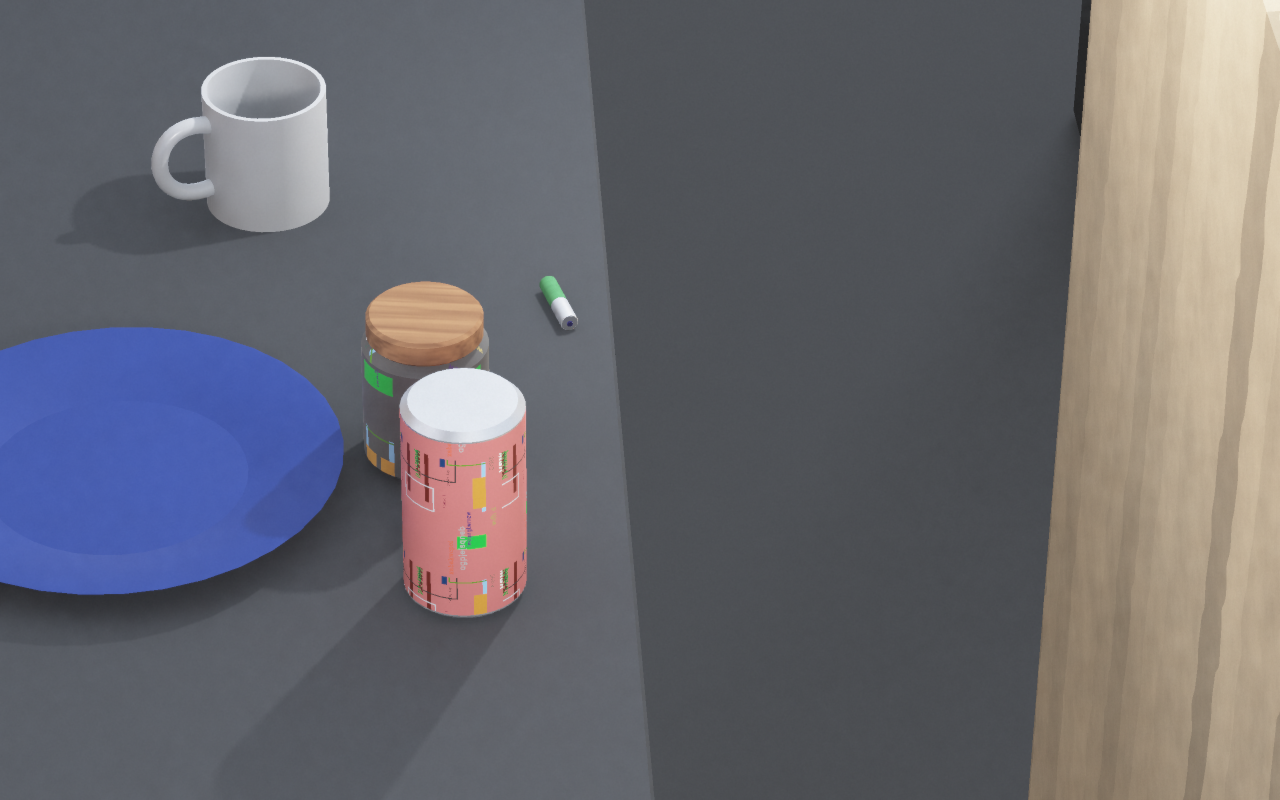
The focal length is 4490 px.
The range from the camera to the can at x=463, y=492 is two hundred thirty-four centimetres.
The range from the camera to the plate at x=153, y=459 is two hundred fifty centimetres.
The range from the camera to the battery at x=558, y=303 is two hundred sixty-two centimetres.
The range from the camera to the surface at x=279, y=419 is two hundred fifty-two centimetres.
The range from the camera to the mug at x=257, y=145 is two hundred sixty-six centimetres.
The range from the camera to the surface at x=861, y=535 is three hundred ninety-two centimetres.
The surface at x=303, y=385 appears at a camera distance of two hundred fifty-three centimetres.
